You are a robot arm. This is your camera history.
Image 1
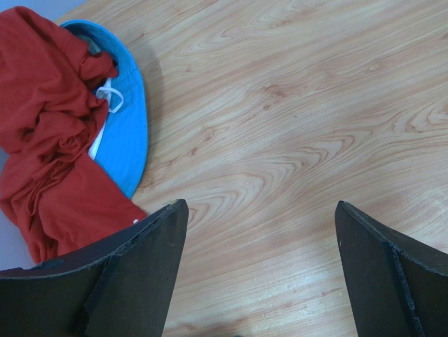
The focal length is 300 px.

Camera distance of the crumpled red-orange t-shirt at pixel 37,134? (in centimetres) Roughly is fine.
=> Approximately 31 centimeters
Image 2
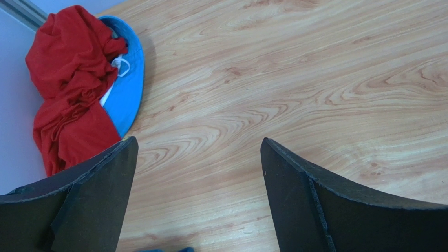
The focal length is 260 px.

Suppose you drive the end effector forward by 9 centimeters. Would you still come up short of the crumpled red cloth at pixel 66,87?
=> Yes
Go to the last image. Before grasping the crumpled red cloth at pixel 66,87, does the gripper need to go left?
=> Yes
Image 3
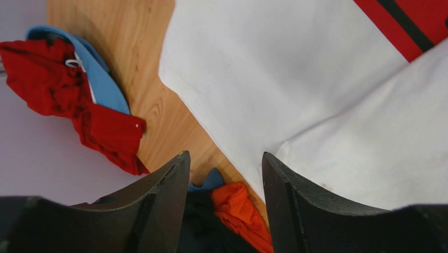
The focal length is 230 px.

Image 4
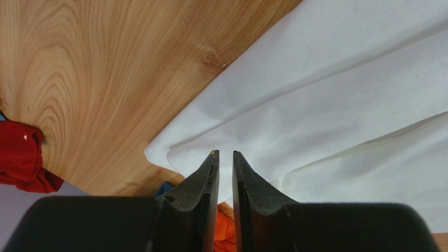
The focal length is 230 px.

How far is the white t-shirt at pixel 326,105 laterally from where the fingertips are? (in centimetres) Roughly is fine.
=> Right by 6 centimeters
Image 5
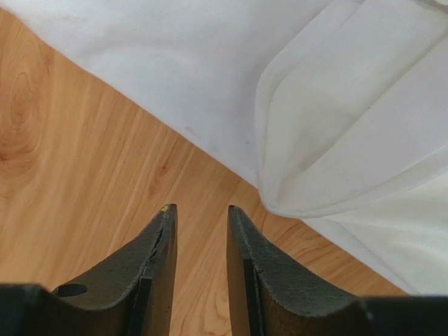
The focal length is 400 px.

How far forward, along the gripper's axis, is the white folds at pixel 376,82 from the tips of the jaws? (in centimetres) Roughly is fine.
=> Approximately 4 centimeters
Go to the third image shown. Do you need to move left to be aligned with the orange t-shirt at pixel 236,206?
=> No
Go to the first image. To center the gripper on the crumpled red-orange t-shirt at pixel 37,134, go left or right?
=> Left
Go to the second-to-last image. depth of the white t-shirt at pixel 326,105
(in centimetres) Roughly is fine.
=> Approximately 13 centimeters
